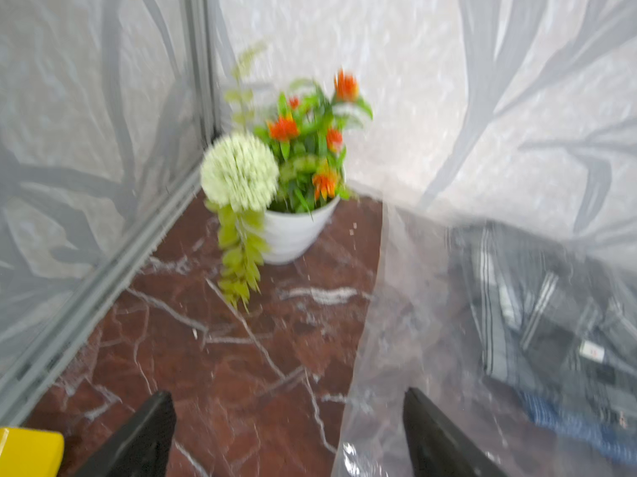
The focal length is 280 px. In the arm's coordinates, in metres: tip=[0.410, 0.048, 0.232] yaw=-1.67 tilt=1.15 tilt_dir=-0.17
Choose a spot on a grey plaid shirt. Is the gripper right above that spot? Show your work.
Grey plaid shirt: pixel (585, 334)
Spot straight below the gripper: (253, 453)
Error right in the picture ~ 0.371 m
Error up in the picture ~ 0.106 m
Picture right, in the arm's axes = (cos(yaw), sin(yaw)) = (cos(-1.67), sin(-1.67)) = (-0.099, -0.995)
Picture up, in the arm's axes = (-sin(yaw), cos(yaw)) = (0.995, -0.099)
Move = error right * picture right + error up * picture up = 0.371 * (-0.099, -0.995) + 0.106 * (0.995, -0.099) = (0.069, -0.380) m
Goal = tip + move = (0.410, 0.048) + (0.069, -0.380) = (0.479, -0.332) m
Distance to move = sqrt(0.069**2 + (-0.380)**2) = 0.386 m
Lined up (within 0.02 m)? 0.386 >= 0.02, so no
